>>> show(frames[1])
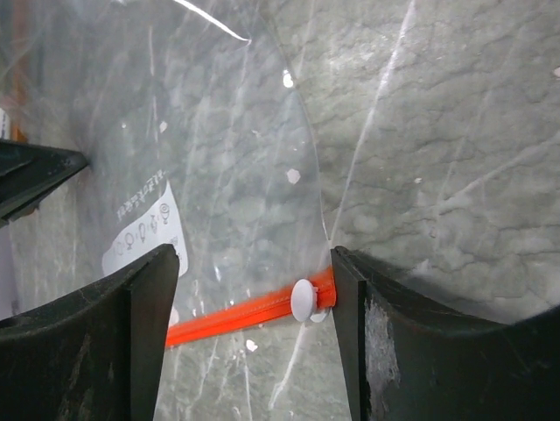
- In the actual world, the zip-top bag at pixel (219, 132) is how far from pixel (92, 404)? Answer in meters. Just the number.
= 0.146
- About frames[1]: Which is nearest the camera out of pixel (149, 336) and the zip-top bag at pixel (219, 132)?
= pixel (149, 336)
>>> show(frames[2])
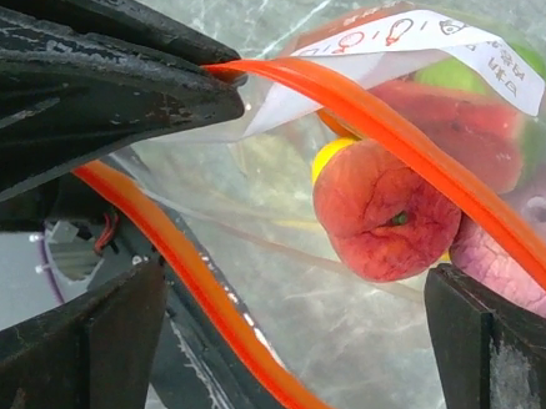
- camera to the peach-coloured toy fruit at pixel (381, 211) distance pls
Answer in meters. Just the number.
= 0.220
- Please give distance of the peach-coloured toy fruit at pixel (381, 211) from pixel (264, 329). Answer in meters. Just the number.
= 0.215
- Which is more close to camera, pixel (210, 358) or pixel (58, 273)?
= pixel (210, 358)
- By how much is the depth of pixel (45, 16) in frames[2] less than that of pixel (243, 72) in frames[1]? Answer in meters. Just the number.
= 0.069
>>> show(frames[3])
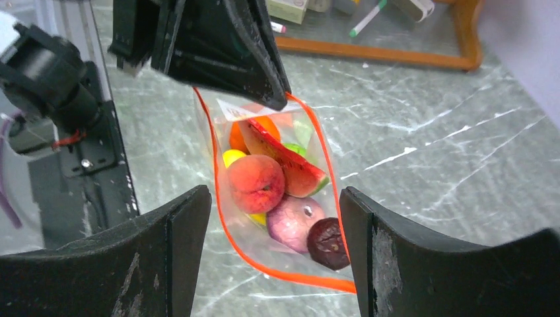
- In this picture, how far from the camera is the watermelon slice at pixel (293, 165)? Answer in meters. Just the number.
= 0.300
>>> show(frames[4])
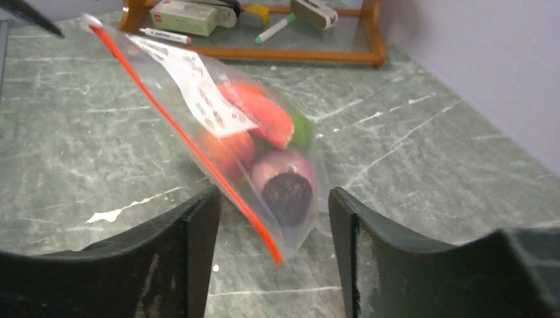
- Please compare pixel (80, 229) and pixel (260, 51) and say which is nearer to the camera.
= pixel (80, 229)
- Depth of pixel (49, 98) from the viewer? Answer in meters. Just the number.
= 0.455
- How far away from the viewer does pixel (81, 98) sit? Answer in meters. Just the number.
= 0.459
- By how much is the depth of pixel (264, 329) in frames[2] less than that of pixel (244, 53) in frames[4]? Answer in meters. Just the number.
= 0.107
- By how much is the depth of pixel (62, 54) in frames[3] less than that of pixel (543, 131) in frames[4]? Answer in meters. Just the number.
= 0.078
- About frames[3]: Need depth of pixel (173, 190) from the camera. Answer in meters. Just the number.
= 0.413
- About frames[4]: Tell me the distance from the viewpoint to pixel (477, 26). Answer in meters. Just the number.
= 0.442
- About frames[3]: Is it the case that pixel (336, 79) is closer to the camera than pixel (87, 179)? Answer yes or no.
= no
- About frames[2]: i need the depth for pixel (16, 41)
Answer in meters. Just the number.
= 0.105
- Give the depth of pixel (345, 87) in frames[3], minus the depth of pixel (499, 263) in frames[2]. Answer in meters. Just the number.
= 0.289
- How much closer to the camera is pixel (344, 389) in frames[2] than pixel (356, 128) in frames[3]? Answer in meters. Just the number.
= 0.108
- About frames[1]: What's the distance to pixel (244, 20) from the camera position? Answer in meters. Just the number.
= 0.178
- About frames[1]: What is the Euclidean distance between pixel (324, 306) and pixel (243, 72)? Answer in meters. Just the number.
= 0.114
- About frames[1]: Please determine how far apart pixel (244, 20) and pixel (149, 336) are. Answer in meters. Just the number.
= 0.145
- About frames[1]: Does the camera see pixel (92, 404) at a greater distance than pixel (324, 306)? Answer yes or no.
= no
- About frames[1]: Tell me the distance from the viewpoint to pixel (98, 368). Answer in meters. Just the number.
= 0.082
